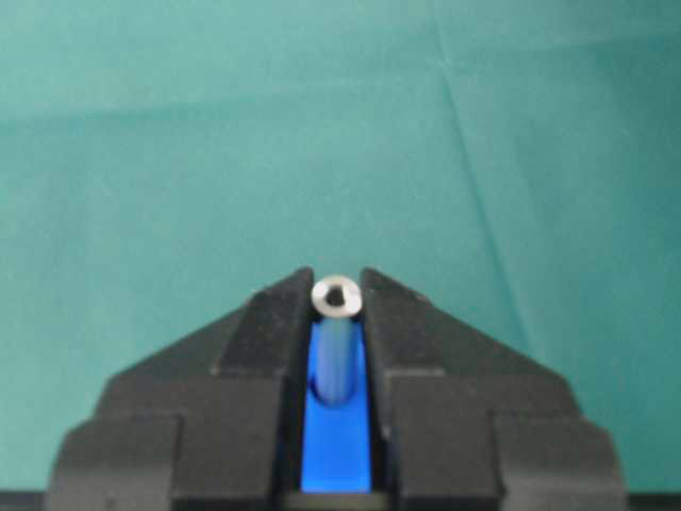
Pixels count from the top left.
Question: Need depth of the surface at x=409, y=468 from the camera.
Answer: Looks like 3.2 in.

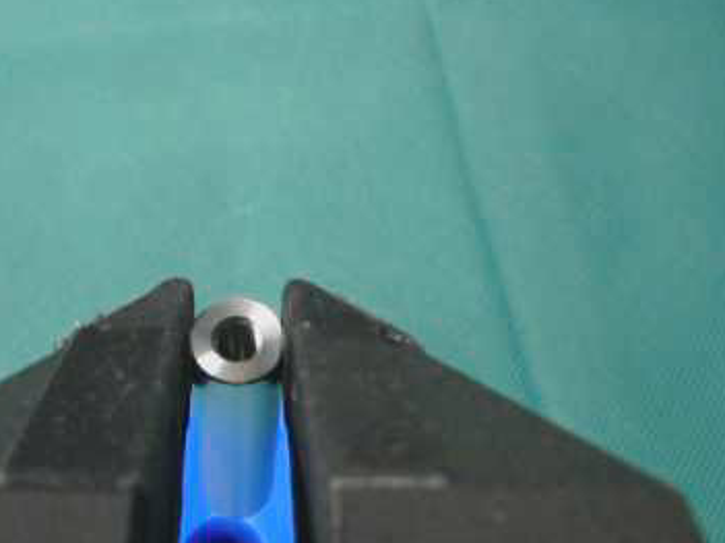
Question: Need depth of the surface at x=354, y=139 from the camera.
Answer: Looks like 12.7 in.

